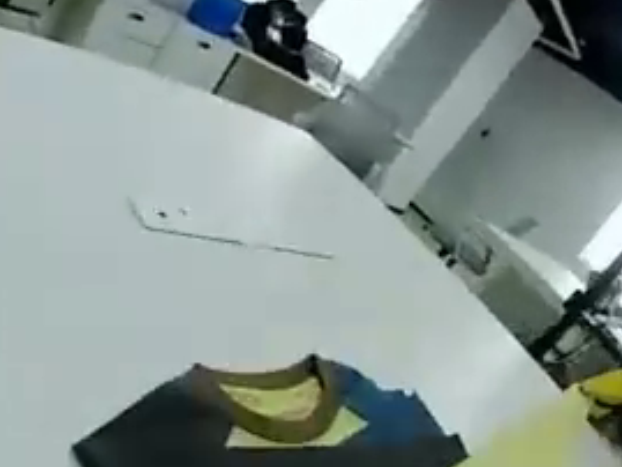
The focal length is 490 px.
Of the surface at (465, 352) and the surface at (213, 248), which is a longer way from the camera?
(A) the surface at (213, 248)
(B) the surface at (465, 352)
(B) the surface at (465, 352)
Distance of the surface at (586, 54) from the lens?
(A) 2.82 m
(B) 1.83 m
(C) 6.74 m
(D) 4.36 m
(D) 4.36 m
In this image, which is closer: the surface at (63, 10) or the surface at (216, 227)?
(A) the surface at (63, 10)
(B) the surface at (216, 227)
(B) the surface at (216, 227)
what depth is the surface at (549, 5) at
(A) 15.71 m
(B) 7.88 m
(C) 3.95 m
(C) 3.95 m
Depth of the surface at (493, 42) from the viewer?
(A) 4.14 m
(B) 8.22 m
(A) 4.14 m
